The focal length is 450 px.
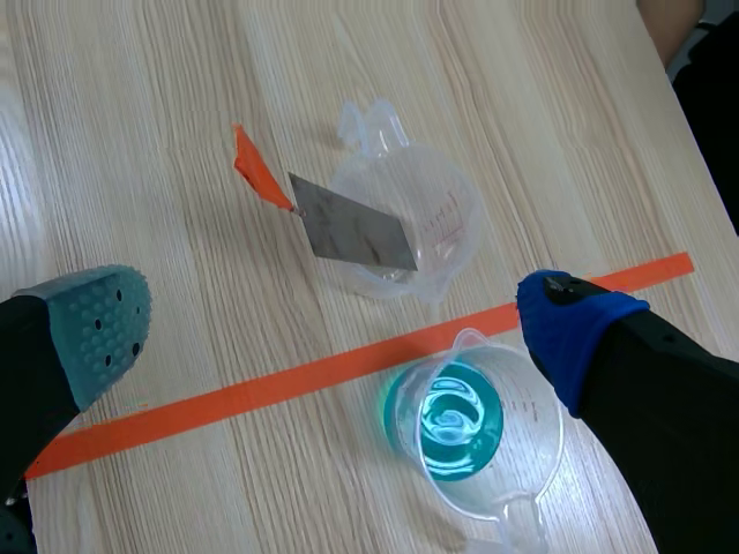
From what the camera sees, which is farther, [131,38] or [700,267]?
[700,267]

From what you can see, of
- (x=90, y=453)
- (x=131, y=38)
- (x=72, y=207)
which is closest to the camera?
(x=90, y=453)

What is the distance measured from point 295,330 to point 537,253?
20.8cm

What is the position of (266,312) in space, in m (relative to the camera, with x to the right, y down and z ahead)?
(-0.079, 0.027, 0.323)

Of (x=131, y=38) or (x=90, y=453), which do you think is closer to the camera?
(x=90, y=453)

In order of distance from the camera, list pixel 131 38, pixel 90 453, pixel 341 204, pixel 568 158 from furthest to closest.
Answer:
pixel 568 158 > pixel 131 38 > pixel 90 453 > pixel 341 204

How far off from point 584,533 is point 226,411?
28.0 cm

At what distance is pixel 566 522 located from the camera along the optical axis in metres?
0.335

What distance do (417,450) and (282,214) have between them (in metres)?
0.196

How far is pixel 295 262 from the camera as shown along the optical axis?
1.096ft

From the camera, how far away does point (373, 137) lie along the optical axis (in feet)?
0.950

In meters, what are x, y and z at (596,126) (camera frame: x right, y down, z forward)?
(0.204, -0.138, 0.417)

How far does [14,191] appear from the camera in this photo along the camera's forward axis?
0.305 metres

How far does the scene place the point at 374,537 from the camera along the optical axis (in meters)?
0.308

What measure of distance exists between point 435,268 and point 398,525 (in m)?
0.184

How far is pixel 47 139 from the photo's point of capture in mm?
316

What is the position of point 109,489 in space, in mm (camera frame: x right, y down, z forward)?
(-169, 136, 282)

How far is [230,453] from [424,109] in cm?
30.6

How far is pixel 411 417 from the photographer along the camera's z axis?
23.6 cm

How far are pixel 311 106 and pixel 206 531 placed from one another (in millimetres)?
315

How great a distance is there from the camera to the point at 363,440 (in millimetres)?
319

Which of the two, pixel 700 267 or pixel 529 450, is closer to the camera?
pixel 529 450

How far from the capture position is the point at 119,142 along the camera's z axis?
325mm
